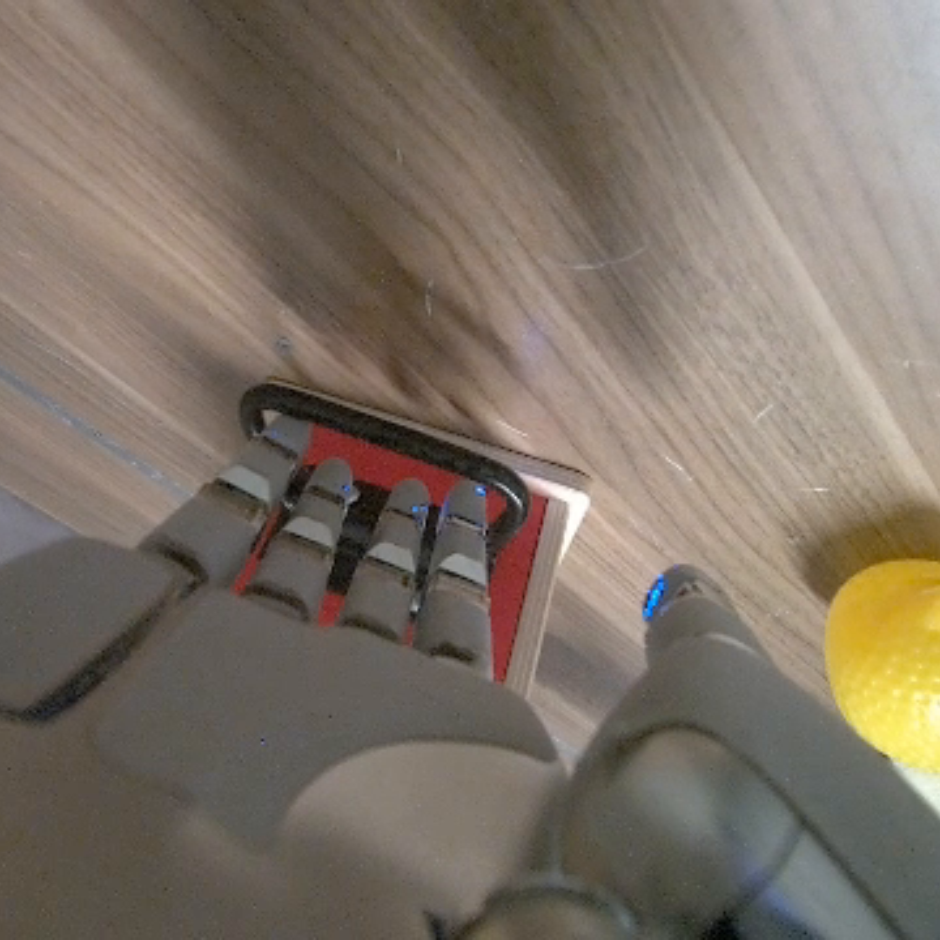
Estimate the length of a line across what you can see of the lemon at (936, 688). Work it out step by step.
Physical size ≈ 6.3 cm
Edges: (936, 562), (936, 771)
Size in pixels = 771 - 562 = 209 px
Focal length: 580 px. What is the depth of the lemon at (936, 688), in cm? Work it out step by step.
Depth = focal length × physical size / size in pixels = 580 × 6.3 / 209 = 17.5 cm
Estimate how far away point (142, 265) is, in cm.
22.8
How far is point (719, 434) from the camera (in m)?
0.192
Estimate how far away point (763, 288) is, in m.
0.149
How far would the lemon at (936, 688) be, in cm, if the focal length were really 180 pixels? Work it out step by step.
Depth = focal length × physical size / size in pixels = 180 × 6.3 / 209 = 5.4 cm
